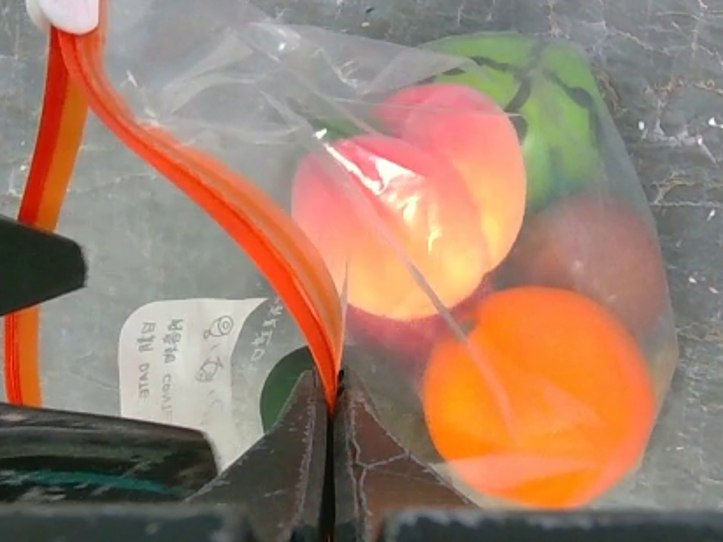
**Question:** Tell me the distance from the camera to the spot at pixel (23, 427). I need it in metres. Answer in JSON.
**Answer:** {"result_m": 0.100}

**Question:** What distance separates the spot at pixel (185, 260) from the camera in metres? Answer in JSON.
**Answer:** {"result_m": 0.379}

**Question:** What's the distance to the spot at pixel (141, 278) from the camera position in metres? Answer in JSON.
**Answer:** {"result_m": 0.384}

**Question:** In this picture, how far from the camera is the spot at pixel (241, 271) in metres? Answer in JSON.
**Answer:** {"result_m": 0.372}

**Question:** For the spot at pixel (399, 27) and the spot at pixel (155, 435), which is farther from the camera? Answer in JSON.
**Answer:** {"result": "spot at pixel (399, 27)"}

